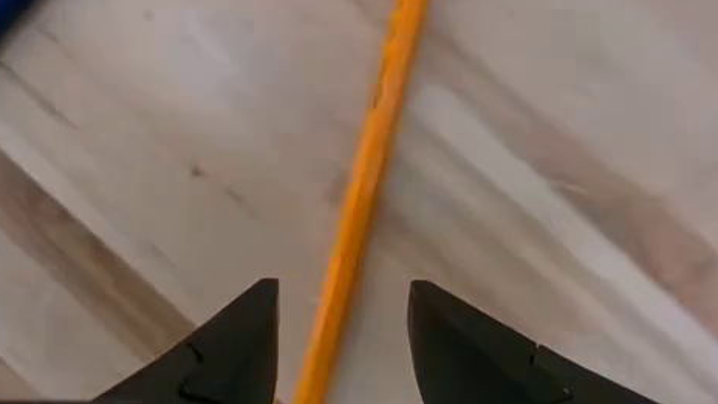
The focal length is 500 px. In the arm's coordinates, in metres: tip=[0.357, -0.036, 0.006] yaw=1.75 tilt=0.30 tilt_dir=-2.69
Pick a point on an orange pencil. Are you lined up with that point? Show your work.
Orange pencil: at (322, 339)
Spot straight below the gripper: (352, 287)
Error right in the image ≈ -0.008 m
Error up in the image ≈ -0.014 m
Image right, in the arm's axes = (cos(yaw), sin(yaw)) = (cos(1.75), sin(1.75)) = (-0.178, 0.984)
Image up, in the arm's axes = (-sin(yaw), cos(yaw)) = (-0.984, -0.178)
Move = error right · image right + error up · image up = -0.008 · (-0.178, 0.984) + (-0.014) · (-0.984, -0.178) = (0.015, -0.005) m
Goal = tip + move = (0.357, -0.036) + (0.015, -0.005) = (0.372, -0.041) m
Length of the move = √(0.015² + (-0.005)²) = 0.016 m
Lined up (within 0.02 m)? 0.016 < 0.02, so yes
